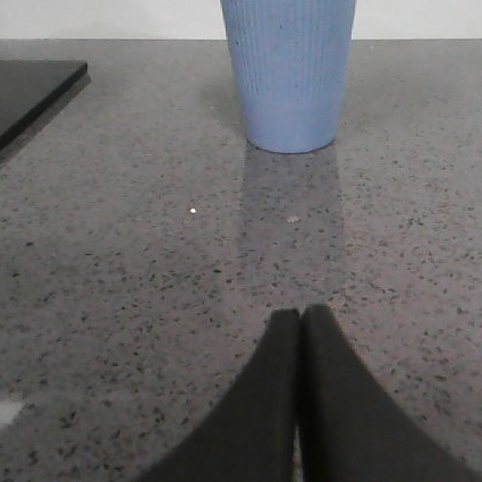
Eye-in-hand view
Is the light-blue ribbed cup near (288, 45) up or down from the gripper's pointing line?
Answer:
up
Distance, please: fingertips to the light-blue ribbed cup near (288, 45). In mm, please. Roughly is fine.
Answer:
around 201 millimeters
